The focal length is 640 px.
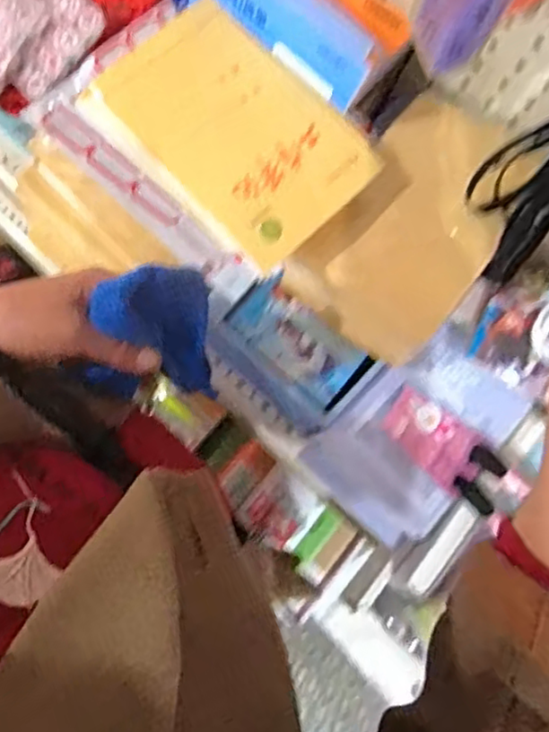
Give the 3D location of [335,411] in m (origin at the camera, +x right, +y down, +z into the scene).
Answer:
(0.043, 0.031, 0.510)

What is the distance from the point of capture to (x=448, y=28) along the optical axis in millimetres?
305

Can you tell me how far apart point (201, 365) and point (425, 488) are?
202 mm

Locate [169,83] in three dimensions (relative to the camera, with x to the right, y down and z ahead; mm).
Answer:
(-78, -208, 440)

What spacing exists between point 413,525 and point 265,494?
0.188 metres

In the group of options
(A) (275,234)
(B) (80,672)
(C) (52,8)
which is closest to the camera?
(B) (80,672)

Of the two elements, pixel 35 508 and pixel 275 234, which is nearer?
pixel 35 508

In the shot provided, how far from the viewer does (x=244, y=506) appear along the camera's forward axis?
668 mm

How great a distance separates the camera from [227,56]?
45.3 cm

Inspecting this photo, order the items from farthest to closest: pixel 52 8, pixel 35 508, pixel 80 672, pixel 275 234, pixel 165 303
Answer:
pixel 52 8, pixel 275 234, pixel 165 303, pixel 35 508, pixel 80 672

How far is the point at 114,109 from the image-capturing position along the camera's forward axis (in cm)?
43.0

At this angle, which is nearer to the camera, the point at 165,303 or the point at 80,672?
the point at 80,672

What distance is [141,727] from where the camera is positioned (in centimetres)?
18.5

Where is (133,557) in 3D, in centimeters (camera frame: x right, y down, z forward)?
(-4.5, 5.8, 20.7)

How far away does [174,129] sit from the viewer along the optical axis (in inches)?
17.08

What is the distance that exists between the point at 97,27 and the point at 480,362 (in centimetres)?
42.0

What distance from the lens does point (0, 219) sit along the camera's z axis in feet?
2.685

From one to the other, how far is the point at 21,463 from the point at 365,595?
34.9cm

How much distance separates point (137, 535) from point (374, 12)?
1.526 ft

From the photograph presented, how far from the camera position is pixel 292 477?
64.5 centimetres

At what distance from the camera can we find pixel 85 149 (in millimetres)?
497

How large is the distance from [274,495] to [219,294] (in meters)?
0.245

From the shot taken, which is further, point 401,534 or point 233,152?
point 401,534
